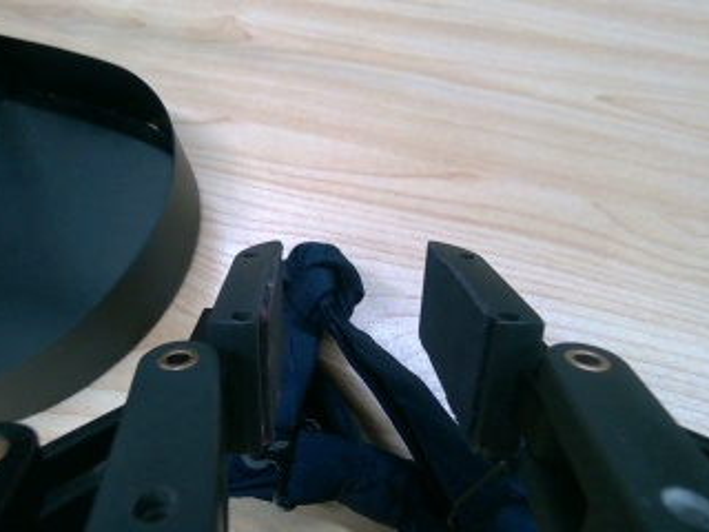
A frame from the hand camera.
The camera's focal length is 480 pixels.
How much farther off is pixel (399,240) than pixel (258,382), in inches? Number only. 4.1
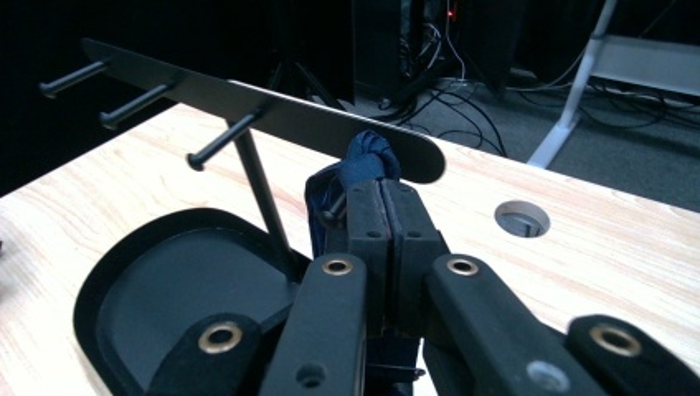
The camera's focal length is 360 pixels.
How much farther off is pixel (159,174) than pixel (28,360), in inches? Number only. 6.6
